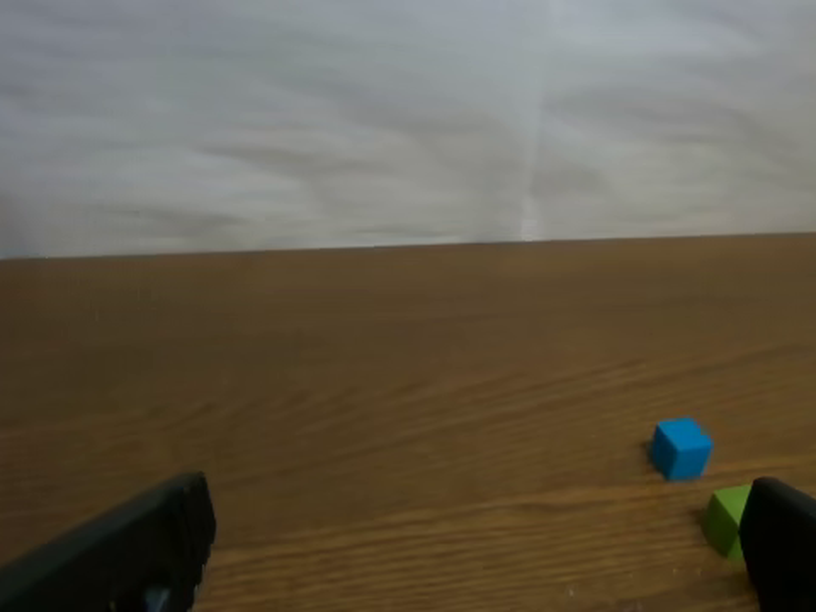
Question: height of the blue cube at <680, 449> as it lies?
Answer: 26 millimetres

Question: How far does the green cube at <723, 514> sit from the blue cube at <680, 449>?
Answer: 48 millimetres

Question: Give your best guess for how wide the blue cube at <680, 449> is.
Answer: 35 millimetres

